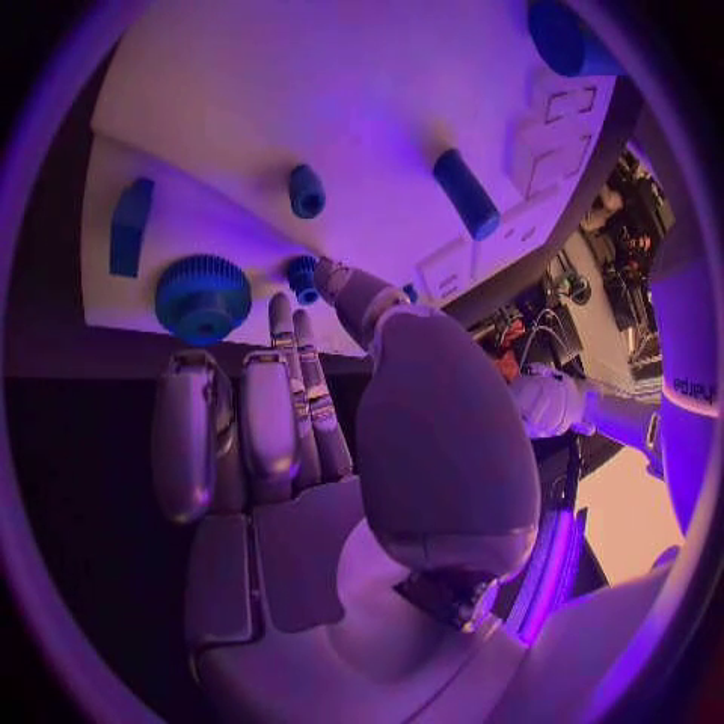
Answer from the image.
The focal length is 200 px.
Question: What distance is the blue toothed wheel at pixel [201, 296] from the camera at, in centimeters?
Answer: 9.2 cm

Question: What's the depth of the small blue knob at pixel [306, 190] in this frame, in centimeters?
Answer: 6.2 cm

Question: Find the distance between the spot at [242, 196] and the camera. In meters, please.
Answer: 0.064 m

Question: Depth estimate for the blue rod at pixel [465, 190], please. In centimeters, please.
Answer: 7.2 cm

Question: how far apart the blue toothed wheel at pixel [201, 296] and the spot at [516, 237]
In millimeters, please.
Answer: 304 mm

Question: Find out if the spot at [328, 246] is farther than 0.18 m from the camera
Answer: No

